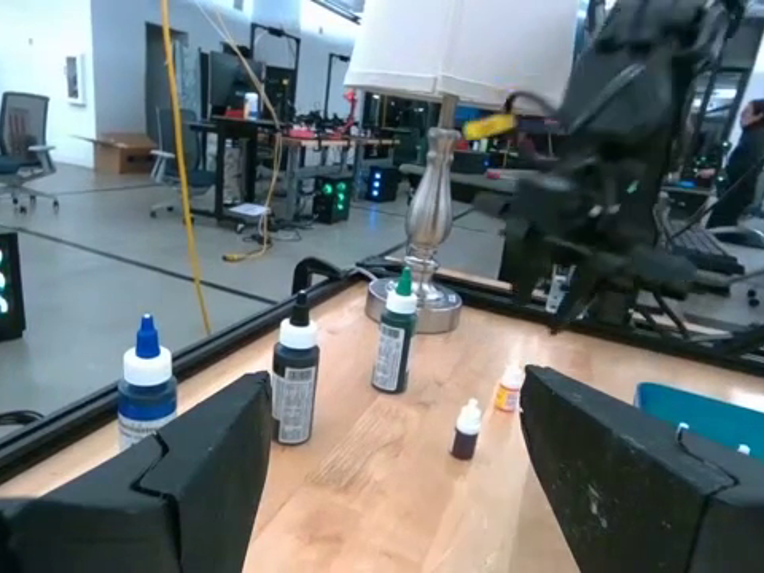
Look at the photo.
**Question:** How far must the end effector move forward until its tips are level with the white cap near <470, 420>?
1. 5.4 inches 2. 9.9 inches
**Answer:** 2

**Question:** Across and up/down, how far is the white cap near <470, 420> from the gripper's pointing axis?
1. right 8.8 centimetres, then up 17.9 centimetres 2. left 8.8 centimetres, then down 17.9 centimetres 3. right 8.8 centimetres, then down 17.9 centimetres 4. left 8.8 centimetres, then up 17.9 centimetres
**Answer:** 3

